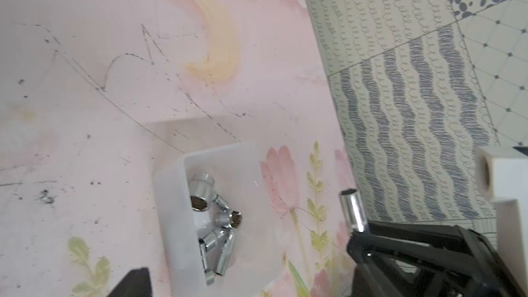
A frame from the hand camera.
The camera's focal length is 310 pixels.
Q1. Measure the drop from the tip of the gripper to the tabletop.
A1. 9.8 inches

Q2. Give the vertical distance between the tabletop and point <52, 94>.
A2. 0.0 inches

